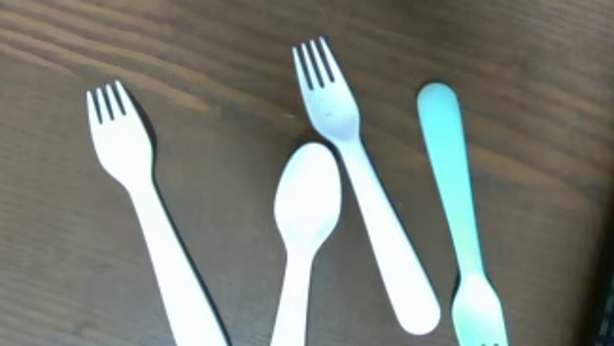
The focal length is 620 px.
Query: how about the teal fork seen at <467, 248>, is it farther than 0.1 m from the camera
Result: Yes.
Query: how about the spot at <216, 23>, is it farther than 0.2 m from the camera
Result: Yes.
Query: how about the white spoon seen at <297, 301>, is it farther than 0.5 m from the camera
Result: No.
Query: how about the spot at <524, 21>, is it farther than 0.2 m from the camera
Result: Yes.
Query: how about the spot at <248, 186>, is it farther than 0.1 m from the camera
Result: Yes.
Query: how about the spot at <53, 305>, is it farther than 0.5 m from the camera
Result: No.
